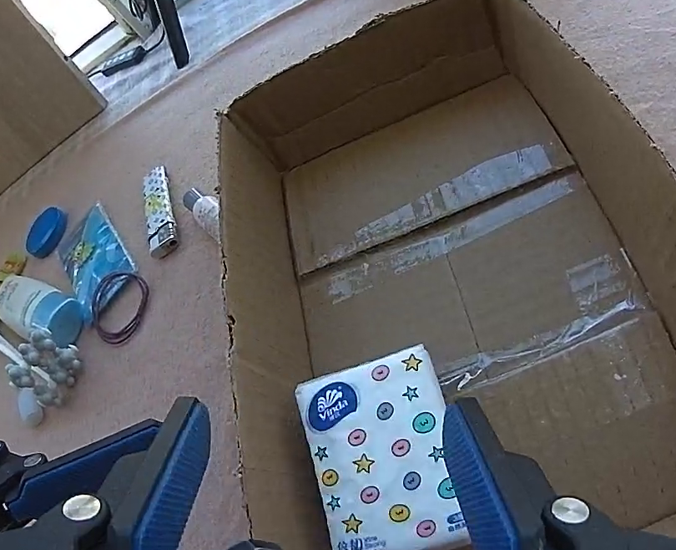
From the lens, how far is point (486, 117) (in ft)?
0.868

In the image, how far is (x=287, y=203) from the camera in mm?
298

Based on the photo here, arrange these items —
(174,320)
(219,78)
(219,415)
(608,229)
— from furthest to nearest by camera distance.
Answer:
1. (219,78)
2. (174,320)
3. (219,415)
4. (608,229)

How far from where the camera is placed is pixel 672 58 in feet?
0.769

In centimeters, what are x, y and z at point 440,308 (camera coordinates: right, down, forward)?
(4.6, 1.5, 23.1)

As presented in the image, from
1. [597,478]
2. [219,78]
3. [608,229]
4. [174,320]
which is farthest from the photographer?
[219,78]

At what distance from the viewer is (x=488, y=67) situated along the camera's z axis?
269 millimetres

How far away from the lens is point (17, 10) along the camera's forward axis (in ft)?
1.321

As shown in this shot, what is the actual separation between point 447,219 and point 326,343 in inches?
3.33

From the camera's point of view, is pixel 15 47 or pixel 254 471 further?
pixel 15 47

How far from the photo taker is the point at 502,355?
0.208m

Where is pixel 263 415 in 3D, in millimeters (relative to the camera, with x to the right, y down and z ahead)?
(-28, 53, 191)

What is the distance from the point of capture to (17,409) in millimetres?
344

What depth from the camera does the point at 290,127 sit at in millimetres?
288

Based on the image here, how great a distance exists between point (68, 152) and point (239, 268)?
0.396 m

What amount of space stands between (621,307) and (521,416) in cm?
6.3

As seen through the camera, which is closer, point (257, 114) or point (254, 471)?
point (254, 471)

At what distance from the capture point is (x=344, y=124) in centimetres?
29.1

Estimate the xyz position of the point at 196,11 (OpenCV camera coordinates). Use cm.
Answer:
(-16.1, -30.4, 52.3)

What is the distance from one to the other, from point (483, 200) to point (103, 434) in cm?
26.2

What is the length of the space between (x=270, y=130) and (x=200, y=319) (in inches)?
4.64

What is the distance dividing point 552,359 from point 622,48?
196 mm

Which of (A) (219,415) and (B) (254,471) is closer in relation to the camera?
(B) (254,471)
